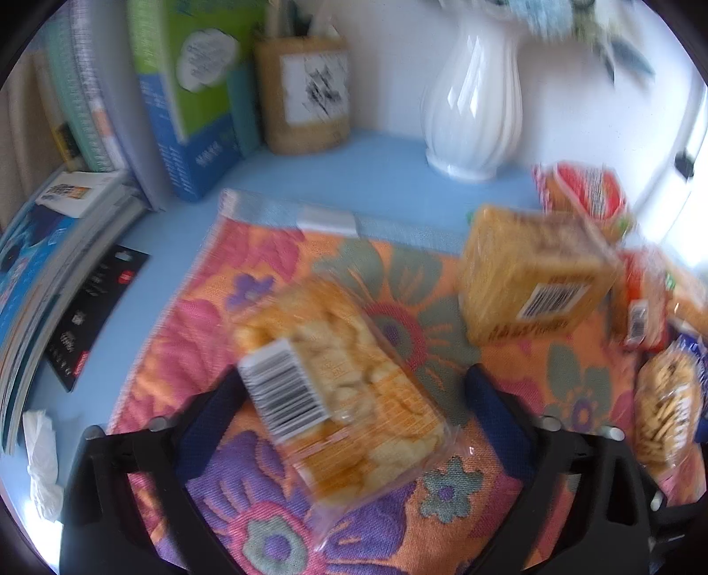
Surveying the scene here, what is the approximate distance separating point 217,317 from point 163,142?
159mm

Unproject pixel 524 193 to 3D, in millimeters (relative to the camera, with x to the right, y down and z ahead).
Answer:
(170, -98, 222)

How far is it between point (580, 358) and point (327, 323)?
14.1 cm

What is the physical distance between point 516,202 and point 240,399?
0.844ft

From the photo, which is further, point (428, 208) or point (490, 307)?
point (428, 208)

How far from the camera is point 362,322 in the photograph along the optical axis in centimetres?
9.3

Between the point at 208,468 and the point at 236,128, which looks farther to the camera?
the point at 236,128

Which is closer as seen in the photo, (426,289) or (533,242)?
(533,242)

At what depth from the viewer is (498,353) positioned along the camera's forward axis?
0.117m

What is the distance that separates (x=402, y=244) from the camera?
15.5 cm

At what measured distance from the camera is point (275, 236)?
0.157 metres

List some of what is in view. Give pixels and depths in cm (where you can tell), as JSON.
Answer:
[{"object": "white vase", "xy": [474, 110], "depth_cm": 16.5}, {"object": "yellow cracker pack", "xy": [535, 274], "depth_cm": 8.2}, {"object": "pen holder", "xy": [305, 97], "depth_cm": 20.1}, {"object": "floral cloth", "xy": [274, 522]}]

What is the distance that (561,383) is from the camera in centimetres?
10.5

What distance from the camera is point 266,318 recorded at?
90 millimetres

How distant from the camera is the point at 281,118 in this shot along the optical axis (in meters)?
0.219

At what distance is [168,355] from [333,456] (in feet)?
0.331

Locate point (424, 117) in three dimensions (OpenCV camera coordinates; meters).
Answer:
(0.064, -0.157, 0.204)

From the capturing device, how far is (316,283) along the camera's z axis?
10.0 centimetres
